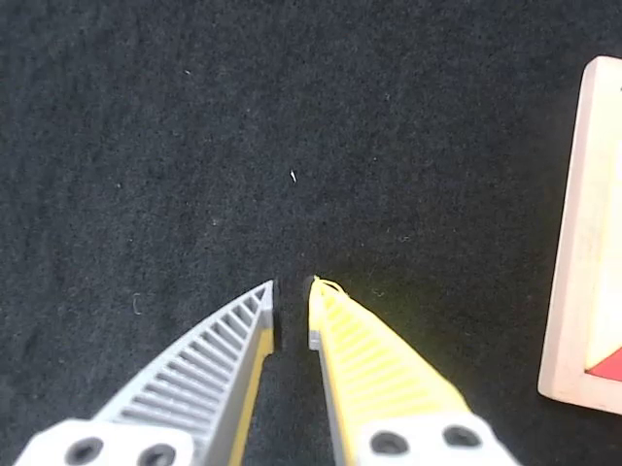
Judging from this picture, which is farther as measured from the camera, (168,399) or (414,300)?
(414,300)

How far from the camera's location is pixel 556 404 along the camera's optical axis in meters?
0.153

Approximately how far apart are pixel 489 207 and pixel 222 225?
0.318 feet

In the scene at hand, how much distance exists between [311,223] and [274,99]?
0.160 ft

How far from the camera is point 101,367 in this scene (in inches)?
6.07

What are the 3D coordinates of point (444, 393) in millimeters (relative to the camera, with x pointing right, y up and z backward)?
(29, -33, -88)

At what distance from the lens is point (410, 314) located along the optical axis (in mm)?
156

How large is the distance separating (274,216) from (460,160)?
71 millimetres

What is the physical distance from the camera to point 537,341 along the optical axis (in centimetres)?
15.5

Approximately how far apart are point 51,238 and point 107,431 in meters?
0.108

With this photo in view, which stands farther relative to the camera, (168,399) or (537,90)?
(537,90)

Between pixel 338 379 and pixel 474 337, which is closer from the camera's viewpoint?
pixel 338 379

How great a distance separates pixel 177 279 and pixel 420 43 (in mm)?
125

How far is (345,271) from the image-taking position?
158mm

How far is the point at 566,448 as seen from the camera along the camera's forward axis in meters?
0.151

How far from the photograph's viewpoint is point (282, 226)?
159 millimetres

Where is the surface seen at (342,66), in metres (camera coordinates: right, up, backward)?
(0.016, 0.060, -0.166)

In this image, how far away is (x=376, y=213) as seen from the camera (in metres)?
0.160

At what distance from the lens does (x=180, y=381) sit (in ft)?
0.299

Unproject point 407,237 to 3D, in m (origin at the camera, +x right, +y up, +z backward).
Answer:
(0.039, -0.004, -0.159)

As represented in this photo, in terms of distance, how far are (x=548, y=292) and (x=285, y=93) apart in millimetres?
119
